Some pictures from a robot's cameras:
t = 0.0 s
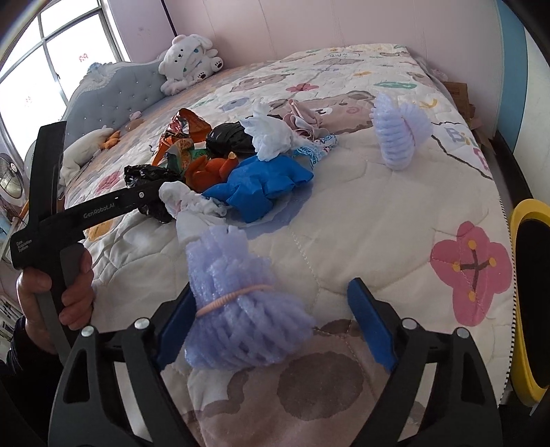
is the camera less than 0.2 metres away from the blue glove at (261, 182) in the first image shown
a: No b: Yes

b

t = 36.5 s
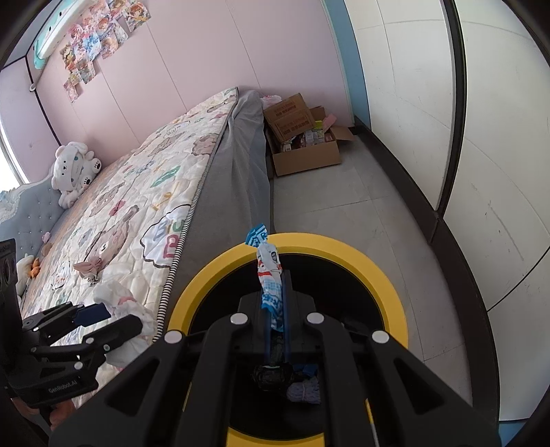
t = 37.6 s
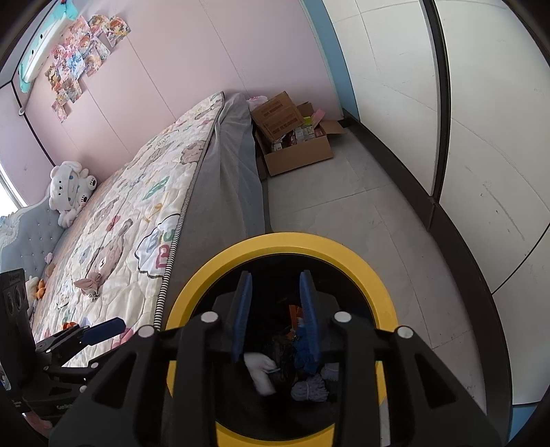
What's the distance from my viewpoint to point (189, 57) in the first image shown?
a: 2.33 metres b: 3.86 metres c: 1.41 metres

c

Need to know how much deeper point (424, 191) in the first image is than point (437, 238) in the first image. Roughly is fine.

0.03 metres

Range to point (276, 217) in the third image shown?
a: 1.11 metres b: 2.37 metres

a

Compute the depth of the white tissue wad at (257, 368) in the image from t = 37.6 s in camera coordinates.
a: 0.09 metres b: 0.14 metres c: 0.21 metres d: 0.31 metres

d

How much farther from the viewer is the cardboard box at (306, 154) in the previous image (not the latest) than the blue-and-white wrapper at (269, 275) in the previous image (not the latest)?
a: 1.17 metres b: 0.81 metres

a

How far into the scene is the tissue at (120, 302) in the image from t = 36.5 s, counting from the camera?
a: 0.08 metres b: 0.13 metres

b

